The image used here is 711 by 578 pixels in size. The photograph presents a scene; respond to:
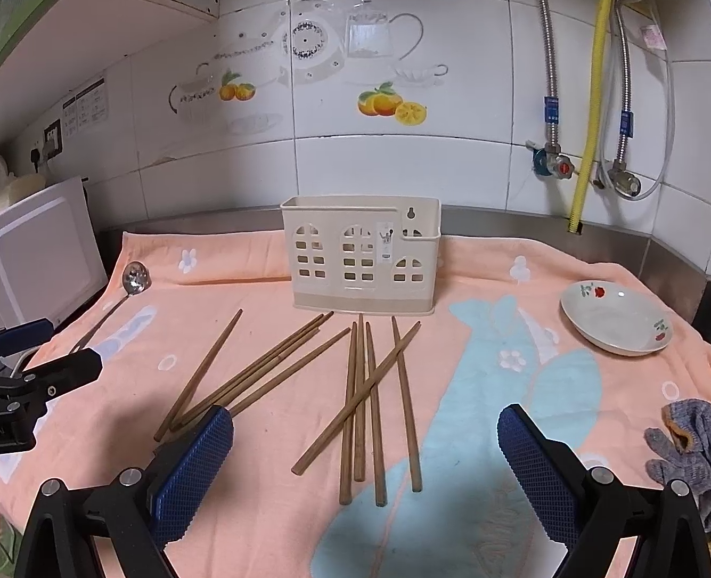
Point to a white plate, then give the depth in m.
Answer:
(616,324), 0.359 m

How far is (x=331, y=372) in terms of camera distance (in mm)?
332

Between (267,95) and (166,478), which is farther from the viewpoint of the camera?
(267,95)

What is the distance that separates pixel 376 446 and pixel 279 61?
522mm

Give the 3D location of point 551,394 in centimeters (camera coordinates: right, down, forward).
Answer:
(20.0, 10.4, 27.8)

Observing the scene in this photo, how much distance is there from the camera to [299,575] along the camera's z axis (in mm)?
149

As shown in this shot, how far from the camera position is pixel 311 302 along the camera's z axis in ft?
1.45

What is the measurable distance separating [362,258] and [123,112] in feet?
1.84

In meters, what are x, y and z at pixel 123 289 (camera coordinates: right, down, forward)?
(-0.451, -0.010, 0.525)

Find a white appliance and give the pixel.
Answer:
(31,258)

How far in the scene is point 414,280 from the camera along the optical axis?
402mm

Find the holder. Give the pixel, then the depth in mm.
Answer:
[361, 258], 395 mm

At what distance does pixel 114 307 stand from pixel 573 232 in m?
0.80

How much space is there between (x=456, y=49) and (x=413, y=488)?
20.97 inches

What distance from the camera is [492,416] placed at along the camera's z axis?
0.27 meters

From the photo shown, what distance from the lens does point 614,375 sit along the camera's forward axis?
0.930 feet

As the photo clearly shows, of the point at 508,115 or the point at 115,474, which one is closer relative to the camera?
the point at 115,474

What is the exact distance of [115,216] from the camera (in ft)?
1.84

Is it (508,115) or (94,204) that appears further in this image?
(94,204)

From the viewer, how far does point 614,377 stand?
0.925 ft
